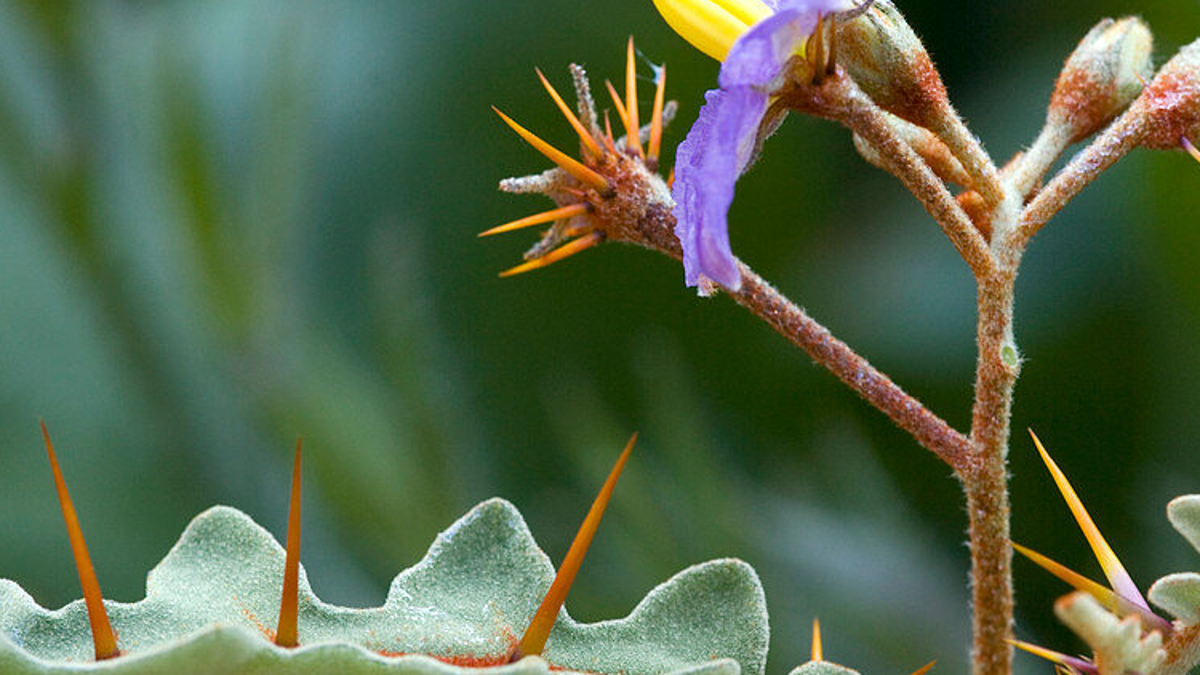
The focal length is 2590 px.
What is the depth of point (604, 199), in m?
0.159
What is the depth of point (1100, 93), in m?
0.159
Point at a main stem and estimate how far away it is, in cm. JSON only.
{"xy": [989, 530], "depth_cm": 14.7}
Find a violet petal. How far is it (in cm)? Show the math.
Position in the image: (714, 181)
Edge pixels: (696, 287), (732, 88)
Size in pixels = √((732 - 696)² + (287 - 88)²) = 202 px
Real size ≈ 1.1 cm
Depth = focal length · real size / size in pixels = 2590 · 1.1 / 202 = 14.1 cm
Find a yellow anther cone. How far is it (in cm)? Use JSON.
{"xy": [701, 5], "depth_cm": 15.7}
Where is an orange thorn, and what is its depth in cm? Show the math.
Position in the image: (82, 563)
Edge pixels: (42, 423), (111, 658)
Size in pixels = √((111 - 42)² + (658 - 423)²) = 245 px
Real size ≈ 1.4 cm
Depth = focal length · real size / size in pixels = 2590 · 1.4 / 245 = 14.8 cm
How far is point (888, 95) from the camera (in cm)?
15.6
